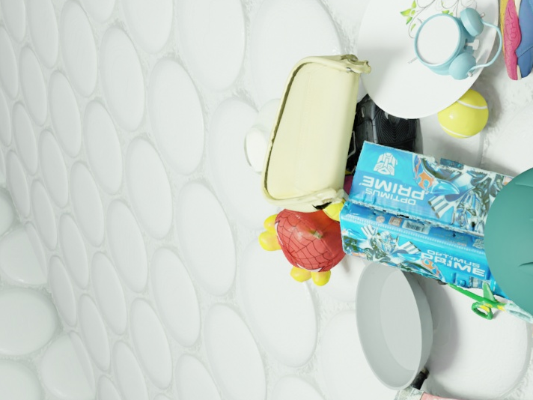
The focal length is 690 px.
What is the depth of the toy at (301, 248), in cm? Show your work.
Edge pixels: (258, 242), (342, 242)
Real size ≈ 14.0 cm
Size in pixels = 342 - 258 = 84 px
Distance = focal length · real size / size in pixels = 690 · 14.0 / 84 = 115.0 cm
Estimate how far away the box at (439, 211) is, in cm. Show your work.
Edge pixels: (345, 251), (505, 293)
Real size ≈ 21.5 cm
Size in pixels = √((505 - 345)² + (293 - 251)²) = 165 px
Distance = focal length · real size / size in pixels = 690 · 21.5 / 165 = 89.9 cm
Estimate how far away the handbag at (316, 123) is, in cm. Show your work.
Edge pixels: (329, 55), (297, 211)
Real size ≈ 22.6 cm
Size in pixels = √((329 - 297)² + (211 - 55)²) = 159 px
Distance = focal length · real size / size in pixels = 690 · 22.6 / 159 = 98.1 cm
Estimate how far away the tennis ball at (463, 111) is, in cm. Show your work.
Edge pixels: (444, 131), (485, 100)
Real size ≈ 6.7 cm
Size in pixels = √((485 - 444)² + (131 - 100)²) = 51 px
Distance = focal length · real size / size in pixels = 690 · 6.7 / 51 = 90.6 cm
